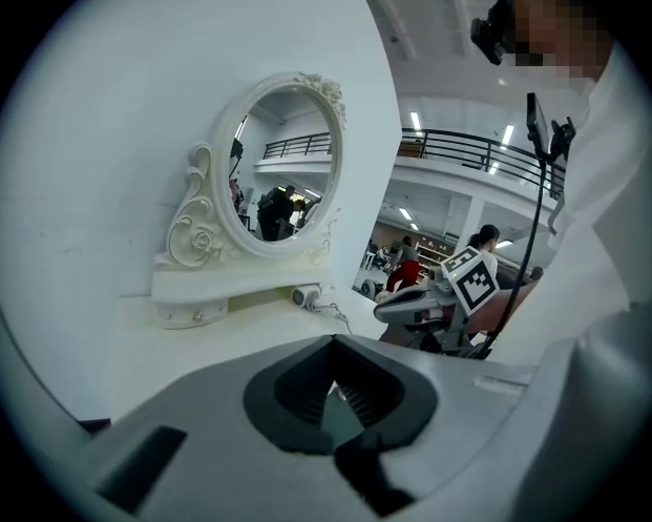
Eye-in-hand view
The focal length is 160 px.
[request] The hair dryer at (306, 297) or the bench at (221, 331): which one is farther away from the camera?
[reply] hair dryer
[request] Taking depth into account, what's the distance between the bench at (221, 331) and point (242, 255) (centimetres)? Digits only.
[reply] 24.5
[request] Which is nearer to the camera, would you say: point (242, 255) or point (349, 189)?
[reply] point (242, 255)
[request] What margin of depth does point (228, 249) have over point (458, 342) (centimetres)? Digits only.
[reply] 23.3
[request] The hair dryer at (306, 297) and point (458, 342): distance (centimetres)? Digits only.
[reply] 46.3
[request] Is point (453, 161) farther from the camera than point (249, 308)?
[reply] yes
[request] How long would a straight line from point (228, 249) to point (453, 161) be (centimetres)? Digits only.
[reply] 455.6
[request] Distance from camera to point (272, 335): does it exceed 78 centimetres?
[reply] no
